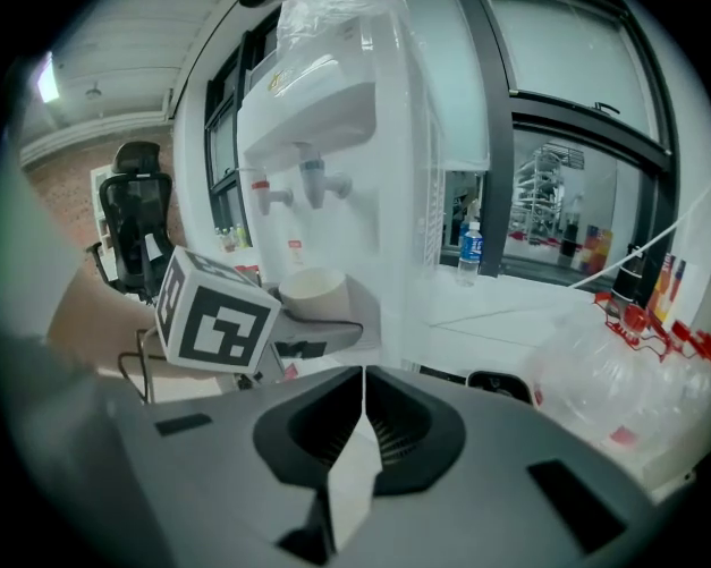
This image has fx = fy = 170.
Please tell me the depth of point (355,205) as seen from the camera. Roughly 7.3in
Please tell me the depth of point (316,208) as seen from the camera. Roughly 6.4in
Please tell me the depth of point (256,162) as seen from the camera. Roughly 8.7in
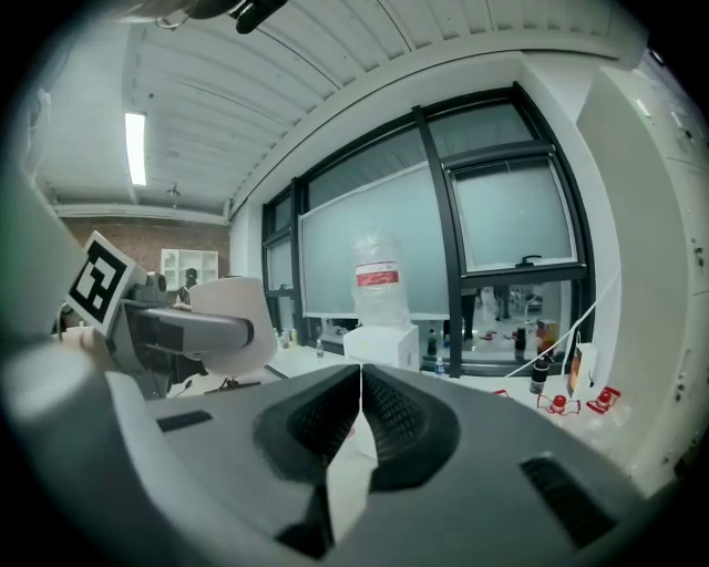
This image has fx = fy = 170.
Please tell me the depth of point (280,148) as seen from the camera. Roughly 60.1in
Please tell me the depth of point (279,300) as seen from the camera. Roughly 93.0in
Please tell me the depth of point (400,184) as seen from the camera. Roughly 47.8in
